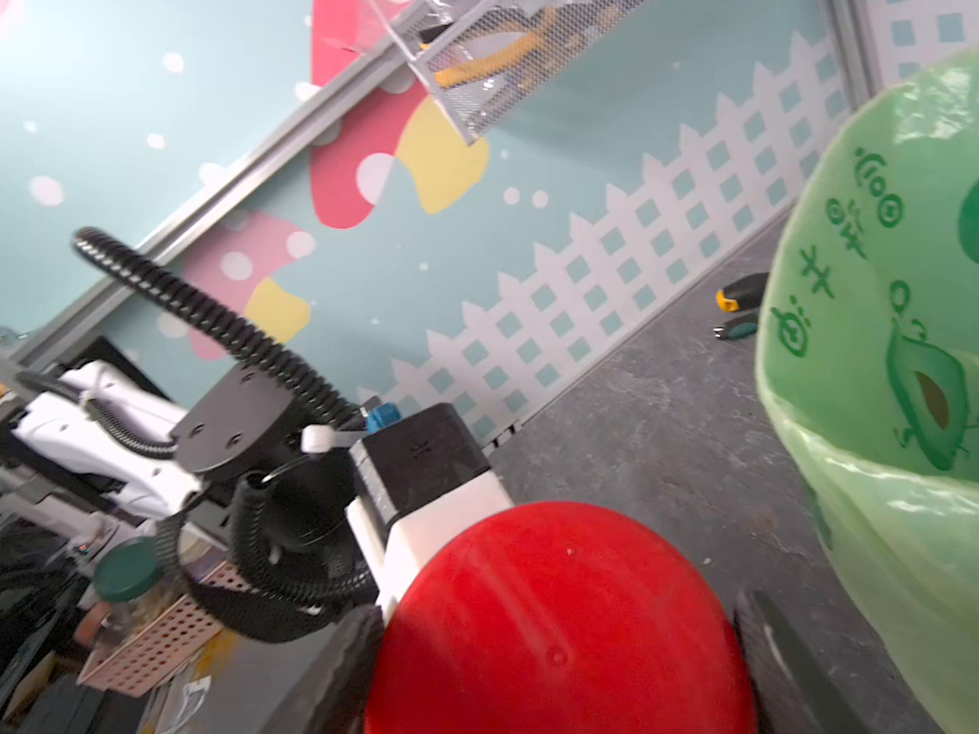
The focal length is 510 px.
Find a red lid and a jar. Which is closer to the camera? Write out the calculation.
Red lid: pixel (565, 705), depth ≈ 7.7 cm
Jar: pixel (128, 582), depth ≈ 66.4 cm
Compare the depths: 7.7 < 66.4
Closer: red lid
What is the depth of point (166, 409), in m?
0.351
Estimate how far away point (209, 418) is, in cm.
21.4
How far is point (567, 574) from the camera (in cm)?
8.8
